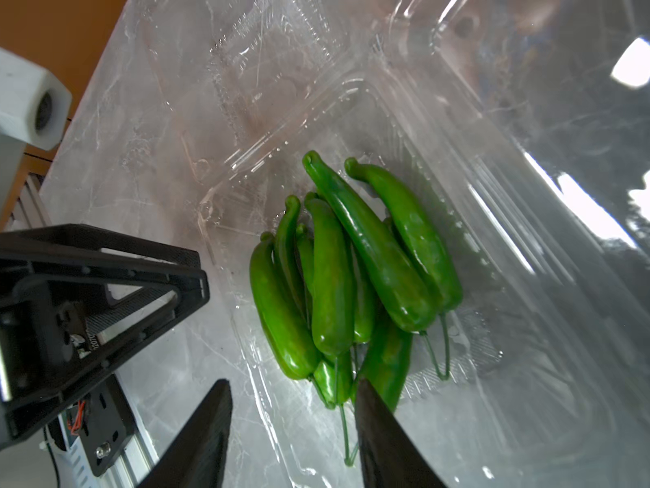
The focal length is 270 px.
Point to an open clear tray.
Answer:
(492, 253)

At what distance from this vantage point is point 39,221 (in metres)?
0.351

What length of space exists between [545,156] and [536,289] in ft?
0.213

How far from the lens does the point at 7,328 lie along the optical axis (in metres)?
0.082

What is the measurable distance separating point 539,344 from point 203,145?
27.7 centimetres

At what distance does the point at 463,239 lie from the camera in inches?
6.62

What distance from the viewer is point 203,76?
25.6 cm

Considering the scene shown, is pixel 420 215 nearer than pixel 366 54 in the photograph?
Yes

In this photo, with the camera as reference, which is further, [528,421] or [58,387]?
[528,421]

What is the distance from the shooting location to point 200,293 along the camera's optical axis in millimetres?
128

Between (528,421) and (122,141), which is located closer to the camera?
(528,421)

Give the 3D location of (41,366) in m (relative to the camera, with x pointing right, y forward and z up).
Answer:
(-0.105, 0.090, -0.043)

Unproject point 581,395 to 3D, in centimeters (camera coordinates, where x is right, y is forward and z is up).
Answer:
(11.9, 14.6, -6.6)

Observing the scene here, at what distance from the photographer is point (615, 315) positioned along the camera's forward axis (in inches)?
5.69

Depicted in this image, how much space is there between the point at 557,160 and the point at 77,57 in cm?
53.5

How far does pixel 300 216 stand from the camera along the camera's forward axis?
199mm

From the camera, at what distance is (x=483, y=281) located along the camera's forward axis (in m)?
0.163

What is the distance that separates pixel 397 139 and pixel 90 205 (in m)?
0.359
